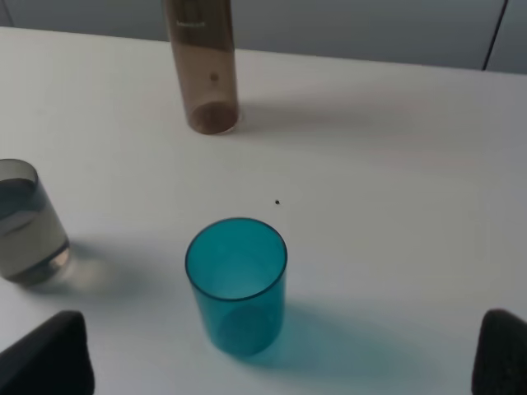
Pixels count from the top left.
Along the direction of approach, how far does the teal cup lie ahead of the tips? about 25.6 cm
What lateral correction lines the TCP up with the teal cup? 1.8 cm left
